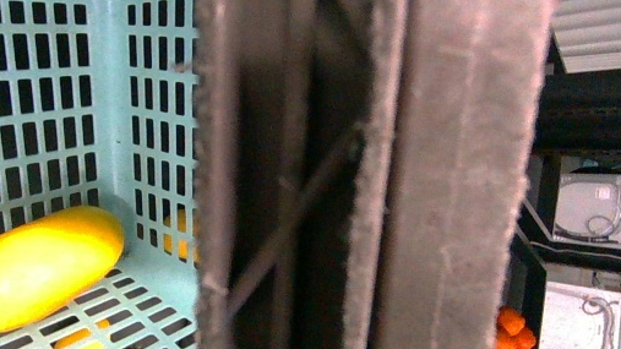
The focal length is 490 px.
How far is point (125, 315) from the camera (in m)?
0.305
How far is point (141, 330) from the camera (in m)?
0.296
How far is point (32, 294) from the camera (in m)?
0.281
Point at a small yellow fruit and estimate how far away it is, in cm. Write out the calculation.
Pixel: (36, 266)
Endpoints: (12, 230), (53, 311)
Size in the image = sqrt((53 - 12)^2 + (311 - 230)^2) = 91 px
Actual size ≈ 5.5 cm
Distance = focal length * actual size / size in the image = 490 * 5.5 / 91 = 29.6 cm
